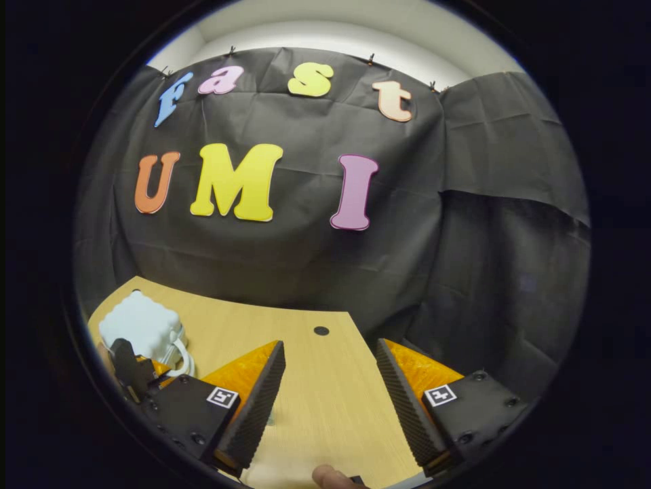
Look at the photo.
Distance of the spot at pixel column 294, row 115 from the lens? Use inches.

About 28.3 in

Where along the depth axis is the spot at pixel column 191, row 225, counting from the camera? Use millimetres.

About 710 mm

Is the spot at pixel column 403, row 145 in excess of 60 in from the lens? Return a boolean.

False

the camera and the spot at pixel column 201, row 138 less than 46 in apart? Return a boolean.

True

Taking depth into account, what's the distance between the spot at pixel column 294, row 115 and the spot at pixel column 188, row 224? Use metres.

About 0.648 m

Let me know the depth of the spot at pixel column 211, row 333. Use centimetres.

About 55.7 cm

